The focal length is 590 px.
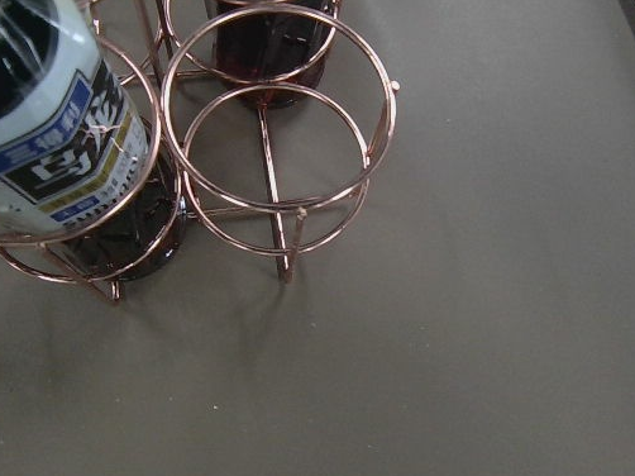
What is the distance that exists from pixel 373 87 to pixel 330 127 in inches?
1.53

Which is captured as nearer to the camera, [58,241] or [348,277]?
[58,241]

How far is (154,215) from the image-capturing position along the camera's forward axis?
257 mm

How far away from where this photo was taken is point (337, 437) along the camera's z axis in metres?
0.298

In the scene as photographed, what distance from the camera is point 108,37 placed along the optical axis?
1.142ft

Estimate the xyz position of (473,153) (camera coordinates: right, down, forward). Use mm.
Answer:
(94, -51, 352)

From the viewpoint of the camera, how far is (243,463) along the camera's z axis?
0.290 m

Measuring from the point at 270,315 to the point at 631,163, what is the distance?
24.3cm

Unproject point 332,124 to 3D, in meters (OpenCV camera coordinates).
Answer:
(0.009, -0.067, 0.348)

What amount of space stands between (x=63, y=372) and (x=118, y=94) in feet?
0.571

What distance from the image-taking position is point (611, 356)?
0.326 meters

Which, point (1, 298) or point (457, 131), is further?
point (457, 131)

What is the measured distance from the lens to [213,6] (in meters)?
0.265

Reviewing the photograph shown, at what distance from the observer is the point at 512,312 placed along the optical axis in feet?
1.072

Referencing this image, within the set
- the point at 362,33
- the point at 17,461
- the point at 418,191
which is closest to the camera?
the point at 17,461

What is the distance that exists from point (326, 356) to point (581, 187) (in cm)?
18.6

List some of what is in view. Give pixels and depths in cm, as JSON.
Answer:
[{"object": "bottle rack", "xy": [266, 142], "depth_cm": 33.8}]

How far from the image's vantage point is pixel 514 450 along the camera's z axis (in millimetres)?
306
